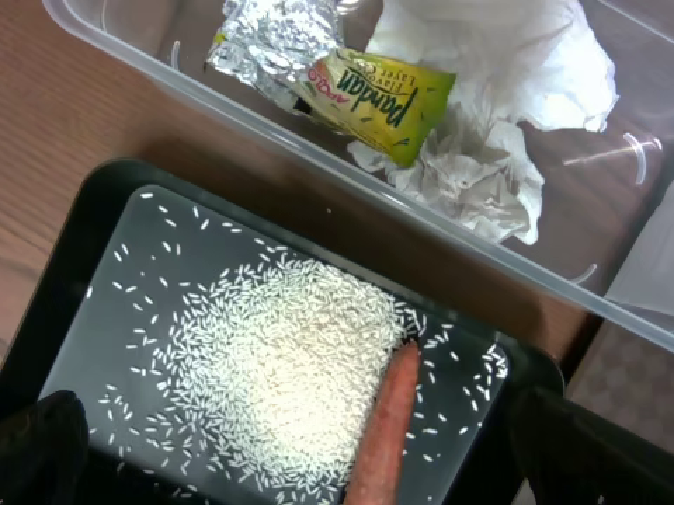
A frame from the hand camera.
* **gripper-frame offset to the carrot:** 4 cm right; 14 cm down; 11 cm forward
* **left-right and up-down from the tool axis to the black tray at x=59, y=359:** 14 cm left; 10 cm down
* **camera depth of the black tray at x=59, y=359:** 26 cm
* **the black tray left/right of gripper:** left
